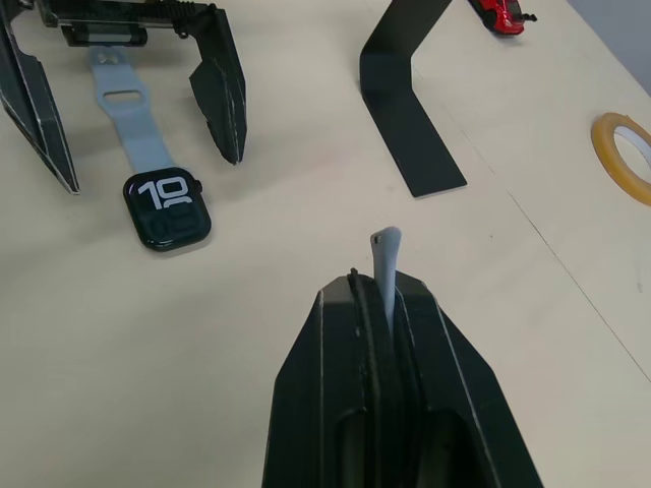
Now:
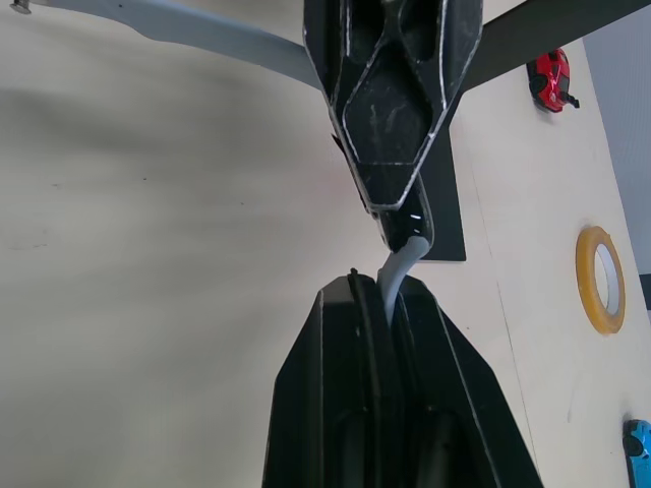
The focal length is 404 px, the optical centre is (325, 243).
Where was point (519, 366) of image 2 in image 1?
[560, 256]
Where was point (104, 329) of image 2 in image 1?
[200, 302]
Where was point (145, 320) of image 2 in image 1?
[224, 291]
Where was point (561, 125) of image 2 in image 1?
[530, 42]
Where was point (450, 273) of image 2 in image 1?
[454, 200]
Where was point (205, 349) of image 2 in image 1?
[270, 299]
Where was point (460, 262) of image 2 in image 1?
[462, 187]
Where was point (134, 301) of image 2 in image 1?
[212, 281]
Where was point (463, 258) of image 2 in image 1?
[464, 183]
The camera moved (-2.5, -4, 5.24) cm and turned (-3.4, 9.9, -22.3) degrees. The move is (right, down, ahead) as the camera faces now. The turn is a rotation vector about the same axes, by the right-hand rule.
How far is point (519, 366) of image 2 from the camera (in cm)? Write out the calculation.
Same point in image 1: (560, 256)
Lens distortion: small
Without the rotation = (560, 256) rotated by (3.4, -9.9, 22.3) degrees = (459, 301)
Disparity in y = 301 − 366 = -65 px
Pixels from centre = 301 − 243 = 58 px
Depth = (focal length × move down − pixels from centre × move ahead) / disparity = (404 × (-4) − 58 × 5.24) / (-65) = (-1616 − 303.92) / (-65) = -1919.92 / (-65) = 29.5 cm
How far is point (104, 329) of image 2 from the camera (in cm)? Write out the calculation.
Same point in image 1: (200, 302)
Lens distortion: small
Without the rotation = (200, 302) rotated by (3.4, -9.9, 22.3) degrees = (111, 212)
Disparity in y = 212 − 329 = -117 px
Pixels from centre = 212 − 243 = -31 px
Depth = (focal length × move down − pixels from centre × move ahead) / disparity = (404 × (-4) − (-31) × 5.24) / (-117) = (-1616 − (-162.44)) / (-117) = -1453.56 / (-117) = 12.4 cm
